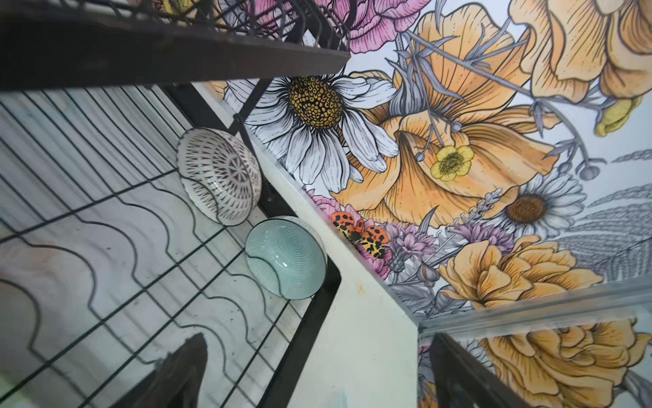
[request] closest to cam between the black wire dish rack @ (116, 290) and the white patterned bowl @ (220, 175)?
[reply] The black wire dish rack, I think.
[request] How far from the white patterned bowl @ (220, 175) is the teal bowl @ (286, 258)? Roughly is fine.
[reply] Straight line: 14 centimeters.
